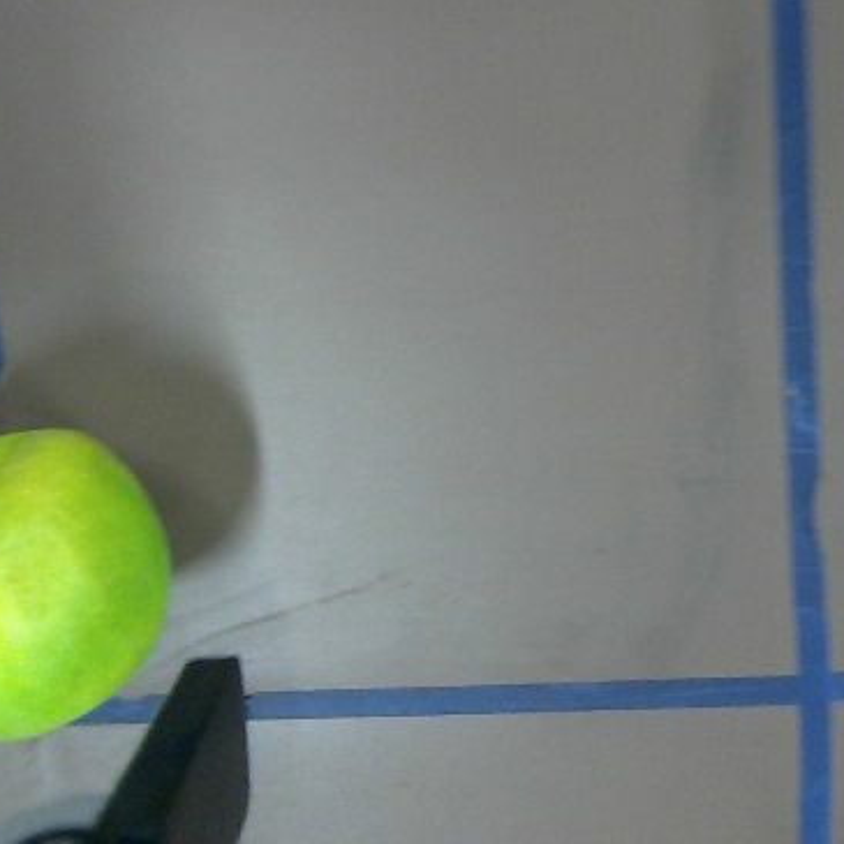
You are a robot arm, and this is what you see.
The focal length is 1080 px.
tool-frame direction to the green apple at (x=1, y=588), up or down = down
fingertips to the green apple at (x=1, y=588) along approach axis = 10.2 centimetres
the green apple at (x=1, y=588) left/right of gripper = left
